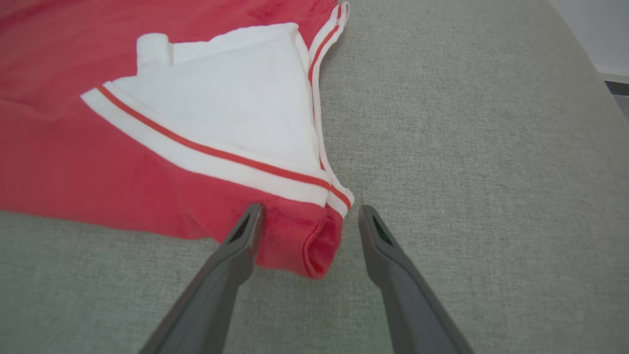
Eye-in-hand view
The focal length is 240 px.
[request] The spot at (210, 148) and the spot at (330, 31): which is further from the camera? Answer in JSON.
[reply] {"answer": "spot at (330, 31)"}
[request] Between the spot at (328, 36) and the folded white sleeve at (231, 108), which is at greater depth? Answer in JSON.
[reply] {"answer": "spot at (328, 36)"}
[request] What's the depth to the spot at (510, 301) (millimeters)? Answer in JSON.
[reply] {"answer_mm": 119}
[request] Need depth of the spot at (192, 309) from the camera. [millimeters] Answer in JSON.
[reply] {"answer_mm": 60}
